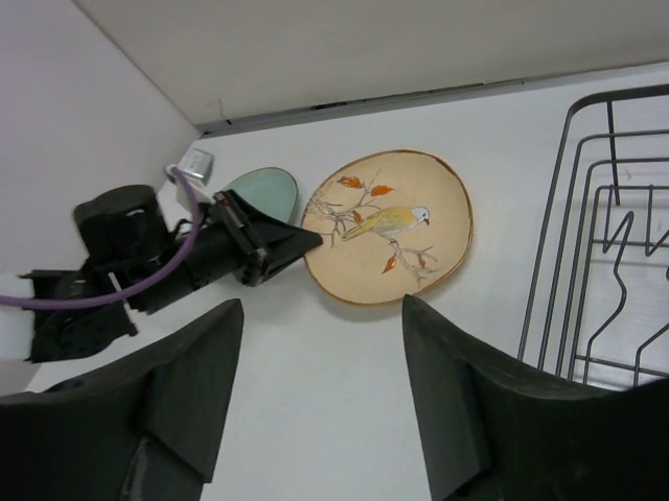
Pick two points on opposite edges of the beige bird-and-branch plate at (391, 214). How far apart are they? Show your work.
True size ≈ 19.1 cm
Edge pixels: (311, 251), (469, 199)
Size in the image = √((469 - 311)² + (251 - 199)²) = 166 px
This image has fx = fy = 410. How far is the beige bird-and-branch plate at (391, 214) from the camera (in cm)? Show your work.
Distance = focal length × true size / size in the image = 410 × 19.1 / 166 = 47.2 cm
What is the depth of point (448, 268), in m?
0.413
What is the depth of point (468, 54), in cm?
56.0
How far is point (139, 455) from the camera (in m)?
0.073
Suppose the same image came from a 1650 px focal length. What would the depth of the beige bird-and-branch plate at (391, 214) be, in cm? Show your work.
Distance = focal length × true size / size in the image = 1650 × 19.1 / 166 = 189.8 cm
